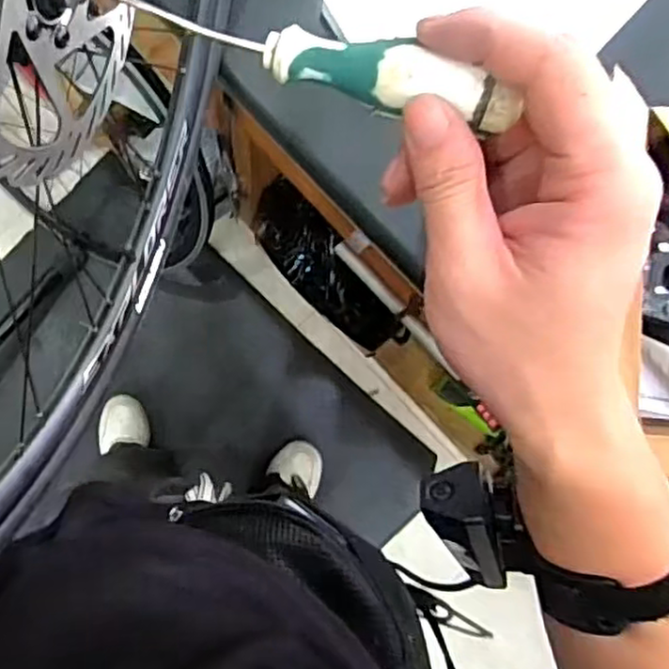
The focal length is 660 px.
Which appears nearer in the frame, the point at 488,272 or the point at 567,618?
the point at 488,272

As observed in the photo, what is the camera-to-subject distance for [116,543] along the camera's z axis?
0.376m

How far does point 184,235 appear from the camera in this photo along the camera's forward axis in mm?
1149

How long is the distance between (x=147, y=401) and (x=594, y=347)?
1.253 metres

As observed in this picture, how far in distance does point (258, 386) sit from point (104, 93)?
1145mm

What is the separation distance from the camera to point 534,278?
221 mm

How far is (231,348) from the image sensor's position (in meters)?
1.405

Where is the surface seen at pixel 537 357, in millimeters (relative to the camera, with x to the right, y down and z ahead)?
(61, 7, 232)

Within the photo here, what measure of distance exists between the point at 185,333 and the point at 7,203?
55.2 cm

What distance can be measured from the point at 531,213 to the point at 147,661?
23.7 centimetres

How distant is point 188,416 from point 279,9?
97.5 centimetres

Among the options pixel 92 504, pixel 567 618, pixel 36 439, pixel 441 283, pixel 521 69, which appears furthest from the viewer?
pixel 92 504

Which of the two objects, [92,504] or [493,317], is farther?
[92,504]

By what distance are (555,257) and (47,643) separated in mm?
257

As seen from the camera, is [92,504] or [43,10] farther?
[92,504]

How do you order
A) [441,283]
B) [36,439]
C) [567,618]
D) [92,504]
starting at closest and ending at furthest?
[441,283] → [567,618] → [36,439] → [92,504]

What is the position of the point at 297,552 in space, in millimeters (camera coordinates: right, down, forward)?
(-29, 143, 434)

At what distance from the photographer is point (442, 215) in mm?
230

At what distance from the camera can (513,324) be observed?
0.745 feet

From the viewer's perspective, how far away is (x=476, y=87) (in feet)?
0.750

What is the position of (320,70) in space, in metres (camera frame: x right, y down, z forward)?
(-0.008, -0.092, 0.234)

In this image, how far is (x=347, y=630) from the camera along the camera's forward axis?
0.408m

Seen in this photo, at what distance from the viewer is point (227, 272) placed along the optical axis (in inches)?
54.78
